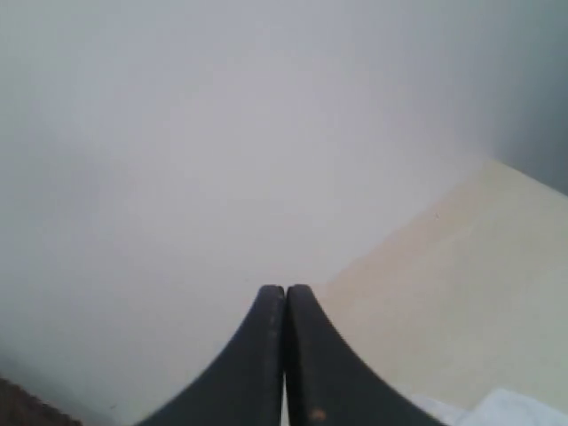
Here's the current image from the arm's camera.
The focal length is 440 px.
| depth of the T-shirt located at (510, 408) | 37.5 centimeters |
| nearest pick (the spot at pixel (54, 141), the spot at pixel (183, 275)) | The spot at pixel (54, 141) |
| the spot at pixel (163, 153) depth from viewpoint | 38.2 centimeters |
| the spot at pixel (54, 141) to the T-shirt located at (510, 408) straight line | 43.5 centimeters |
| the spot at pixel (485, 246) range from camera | 49.3 centimeters |
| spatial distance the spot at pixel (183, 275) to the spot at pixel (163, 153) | 14.0 centimeters |
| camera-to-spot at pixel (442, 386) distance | 41.3 centimeters |
